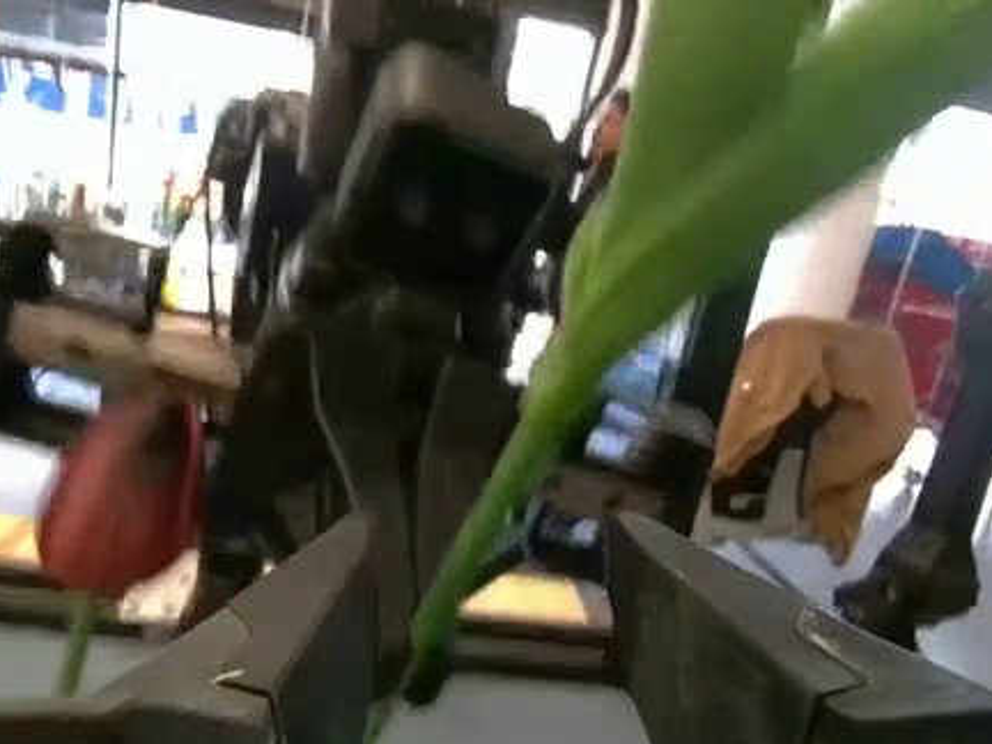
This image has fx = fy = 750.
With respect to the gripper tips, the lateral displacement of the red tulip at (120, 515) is 7.4 centimetres left.
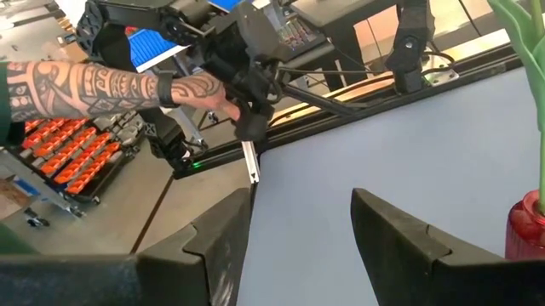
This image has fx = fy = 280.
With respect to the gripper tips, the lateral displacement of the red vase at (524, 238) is 18.3 centimetres right.
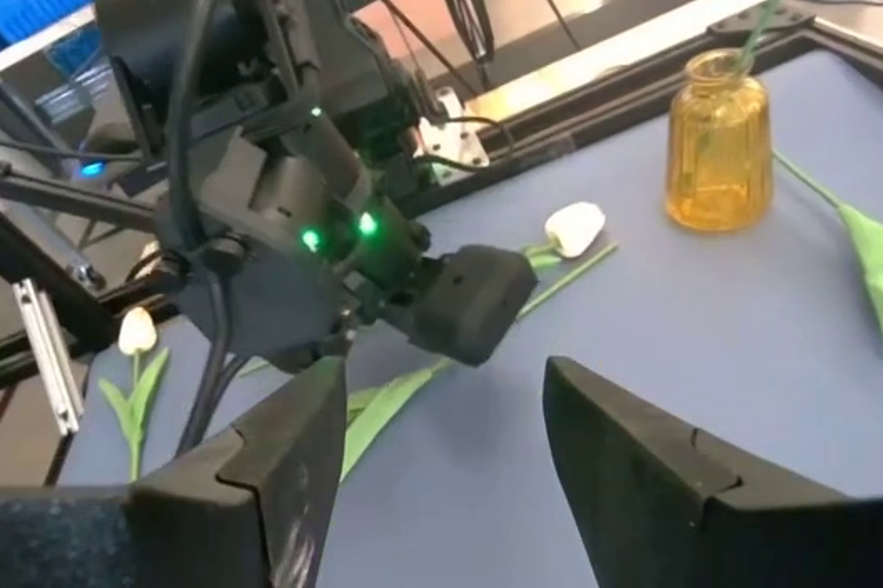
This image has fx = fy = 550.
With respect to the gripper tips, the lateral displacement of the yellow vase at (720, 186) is 19.9 centimetres right.
